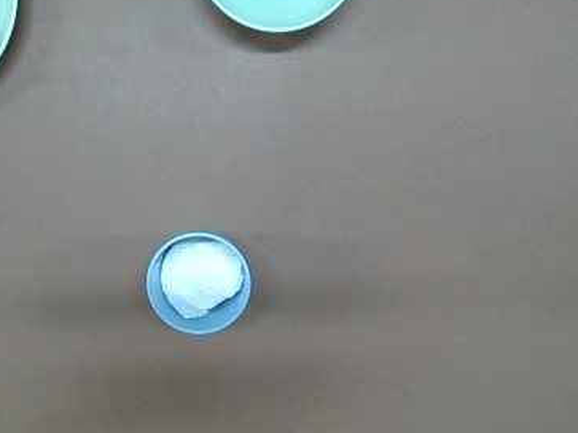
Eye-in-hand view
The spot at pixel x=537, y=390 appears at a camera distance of 61.7 cm.
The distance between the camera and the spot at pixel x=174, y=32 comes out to 54.3 cm.
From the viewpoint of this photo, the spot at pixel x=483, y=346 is 60.5 cm away.
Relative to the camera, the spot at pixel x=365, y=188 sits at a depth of 57.6 cm.
